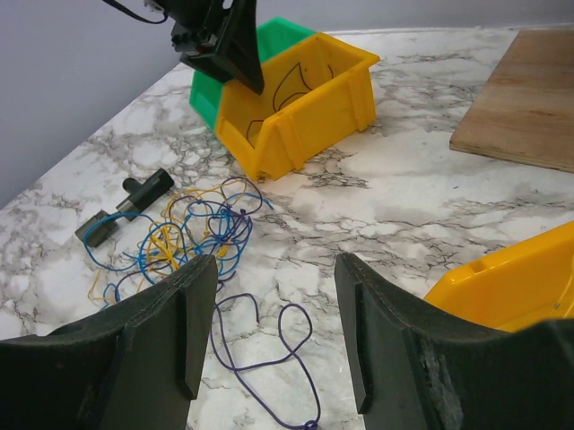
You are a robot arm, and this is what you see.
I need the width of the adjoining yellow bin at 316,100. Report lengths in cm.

approximately 19.3 centimetres

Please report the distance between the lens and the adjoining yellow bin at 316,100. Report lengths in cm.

approximately 35.9 centimetres

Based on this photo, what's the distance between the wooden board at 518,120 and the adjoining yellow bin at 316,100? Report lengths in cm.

approximately 19.7 centimetres

